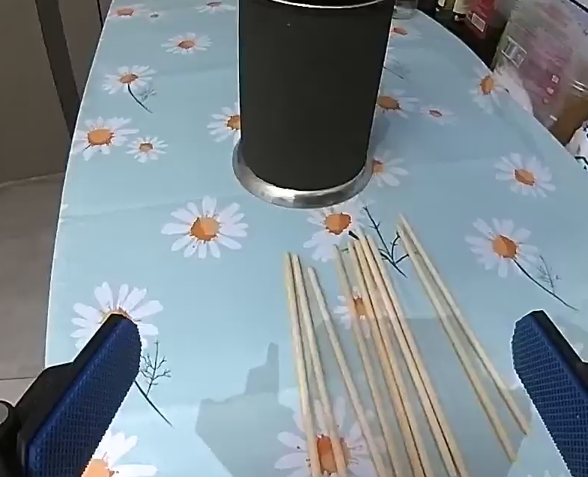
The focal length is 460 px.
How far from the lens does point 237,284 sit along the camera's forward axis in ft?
1.027

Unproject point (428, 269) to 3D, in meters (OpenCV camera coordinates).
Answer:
(0.096, 0.023, 0.326)

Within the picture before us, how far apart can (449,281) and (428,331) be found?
0.151 ft

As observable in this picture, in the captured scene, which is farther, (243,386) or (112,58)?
(112,58)

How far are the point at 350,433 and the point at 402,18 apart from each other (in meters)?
0.576

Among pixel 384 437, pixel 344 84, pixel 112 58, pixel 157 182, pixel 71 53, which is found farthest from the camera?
pixel 71 53

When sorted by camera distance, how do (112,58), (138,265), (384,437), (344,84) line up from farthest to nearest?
(112,58) > (138,265) > (344,84) > (384,437)

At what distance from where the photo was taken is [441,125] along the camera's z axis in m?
0.440

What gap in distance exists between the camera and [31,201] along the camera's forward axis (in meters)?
1.525

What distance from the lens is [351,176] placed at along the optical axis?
0.366 metres

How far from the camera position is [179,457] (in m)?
0.235

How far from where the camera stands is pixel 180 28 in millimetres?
558

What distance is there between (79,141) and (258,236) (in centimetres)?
20.7

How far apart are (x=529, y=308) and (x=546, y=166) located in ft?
0.550

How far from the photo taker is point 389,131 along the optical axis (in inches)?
16.84

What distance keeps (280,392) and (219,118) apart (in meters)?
0.271

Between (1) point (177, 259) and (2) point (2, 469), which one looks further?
(1) point (177, 259)

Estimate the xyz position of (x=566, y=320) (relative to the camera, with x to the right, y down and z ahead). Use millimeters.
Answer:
(197, 66, 294)

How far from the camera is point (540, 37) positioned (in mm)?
379

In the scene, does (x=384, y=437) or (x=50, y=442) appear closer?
(x=50, y=442)

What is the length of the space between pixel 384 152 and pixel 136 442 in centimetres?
31.1

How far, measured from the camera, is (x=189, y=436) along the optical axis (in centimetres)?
24.4

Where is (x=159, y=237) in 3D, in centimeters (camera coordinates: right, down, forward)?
(-10.0, 0.0, 33.6)
